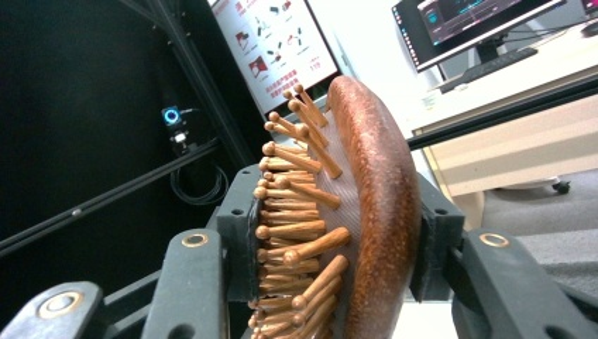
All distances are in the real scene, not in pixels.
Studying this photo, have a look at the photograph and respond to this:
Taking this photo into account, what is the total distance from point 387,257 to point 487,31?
5.442 ft

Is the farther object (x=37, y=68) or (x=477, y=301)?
(x=37, y=68)

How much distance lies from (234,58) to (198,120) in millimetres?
345

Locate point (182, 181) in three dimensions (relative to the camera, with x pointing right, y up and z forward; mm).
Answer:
(-537, -57, 1423)

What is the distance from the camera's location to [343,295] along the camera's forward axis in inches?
3.18

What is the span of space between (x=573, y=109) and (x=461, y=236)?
4.263ft

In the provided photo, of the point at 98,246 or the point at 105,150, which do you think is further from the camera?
the point at 105,150

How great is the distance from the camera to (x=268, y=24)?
1.438 metres

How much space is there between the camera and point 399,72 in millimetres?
1413

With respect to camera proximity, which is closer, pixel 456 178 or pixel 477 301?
pixel 477 301

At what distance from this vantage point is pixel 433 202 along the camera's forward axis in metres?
0.087

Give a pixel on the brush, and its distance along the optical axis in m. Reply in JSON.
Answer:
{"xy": [367, 212], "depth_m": 0.070}

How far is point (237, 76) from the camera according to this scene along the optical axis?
145.9cm

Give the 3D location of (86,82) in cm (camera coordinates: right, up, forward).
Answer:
(-82.4, 33.8, 118.6)

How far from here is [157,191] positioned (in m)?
1.319

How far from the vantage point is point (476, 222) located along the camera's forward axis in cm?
154.7

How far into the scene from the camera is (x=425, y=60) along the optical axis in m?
1.538

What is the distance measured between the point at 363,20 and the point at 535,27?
92.4 cm
